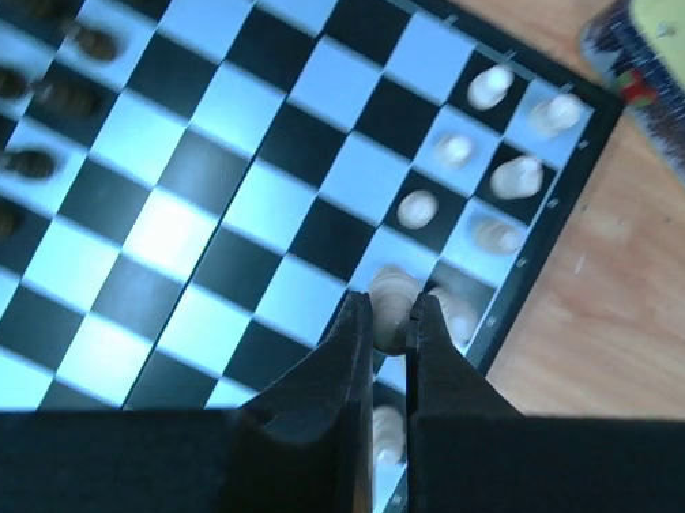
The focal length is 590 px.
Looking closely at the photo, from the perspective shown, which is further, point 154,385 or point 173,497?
point 154,385

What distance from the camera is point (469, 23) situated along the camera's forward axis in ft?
0.86

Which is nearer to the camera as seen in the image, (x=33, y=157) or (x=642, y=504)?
(x=642, y=504)

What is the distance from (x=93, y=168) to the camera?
0.27 m

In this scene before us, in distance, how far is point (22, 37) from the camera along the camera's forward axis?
26.8cm

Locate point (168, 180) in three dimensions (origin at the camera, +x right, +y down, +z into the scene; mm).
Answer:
(-76, -34, 270)

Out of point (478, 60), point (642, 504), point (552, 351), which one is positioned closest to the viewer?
point (642, 504)

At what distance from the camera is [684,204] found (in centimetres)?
28.0

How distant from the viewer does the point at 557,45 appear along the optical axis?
0.28 meters

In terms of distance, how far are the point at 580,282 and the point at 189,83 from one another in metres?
0.21

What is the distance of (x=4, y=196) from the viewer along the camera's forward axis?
0.898 ft

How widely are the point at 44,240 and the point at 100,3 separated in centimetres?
10.6

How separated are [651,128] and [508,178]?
3.40 inches

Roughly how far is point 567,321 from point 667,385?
0.214ft

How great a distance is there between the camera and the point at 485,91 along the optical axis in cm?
25.3

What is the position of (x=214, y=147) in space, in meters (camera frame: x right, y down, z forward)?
(-0.056, -0.049, 0.269)

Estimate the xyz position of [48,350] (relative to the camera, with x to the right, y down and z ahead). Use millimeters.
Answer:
(-128, 41, 278)

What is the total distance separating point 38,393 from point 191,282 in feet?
0.27

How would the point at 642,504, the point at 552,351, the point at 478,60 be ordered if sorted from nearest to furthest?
1. the point at 642,504
2. the point at 478,60
3. the point at 552,351

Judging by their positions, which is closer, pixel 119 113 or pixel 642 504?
pixel 642 504

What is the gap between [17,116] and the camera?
0.889 feet

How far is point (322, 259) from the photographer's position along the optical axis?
271 mm

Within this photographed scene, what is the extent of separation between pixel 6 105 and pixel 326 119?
13.8 cm
